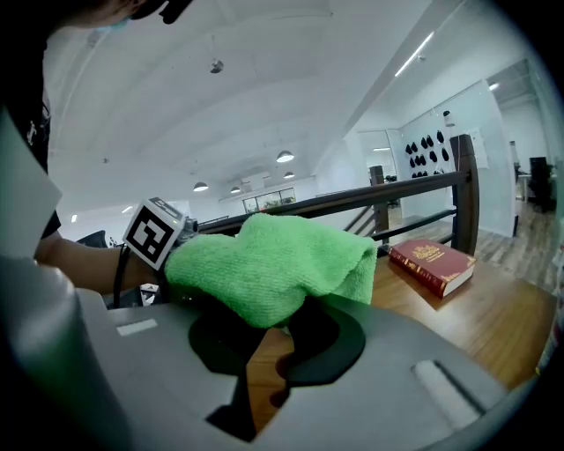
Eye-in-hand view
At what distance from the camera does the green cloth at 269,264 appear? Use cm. 7.0 centimeters
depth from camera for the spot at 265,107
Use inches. 107.4 inches
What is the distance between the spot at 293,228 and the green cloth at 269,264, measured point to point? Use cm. 2.9 centimeters
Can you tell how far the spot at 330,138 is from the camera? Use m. 2.716 meters
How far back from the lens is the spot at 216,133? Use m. 3.140 meters
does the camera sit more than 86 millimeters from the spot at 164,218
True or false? true
